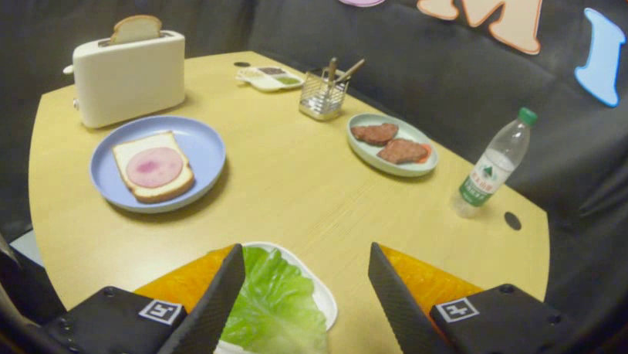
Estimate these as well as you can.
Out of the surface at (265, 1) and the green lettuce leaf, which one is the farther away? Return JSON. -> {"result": "surface at (265, 1)"}
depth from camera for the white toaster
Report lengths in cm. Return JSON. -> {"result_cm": 31.7}
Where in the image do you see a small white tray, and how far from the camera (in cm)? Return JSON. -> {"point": [319, 292], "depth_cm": 25.1}
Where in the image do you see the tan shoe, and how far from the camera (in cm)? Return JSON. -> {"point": null, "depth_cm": null}
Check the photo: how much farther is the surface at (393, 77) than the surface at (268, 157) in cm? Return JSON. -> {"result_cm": 27.0}
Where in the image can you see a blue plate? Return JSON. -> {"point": [197, 141]}
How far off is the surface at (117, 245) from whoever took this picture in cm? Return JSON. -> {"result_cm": 22.6}
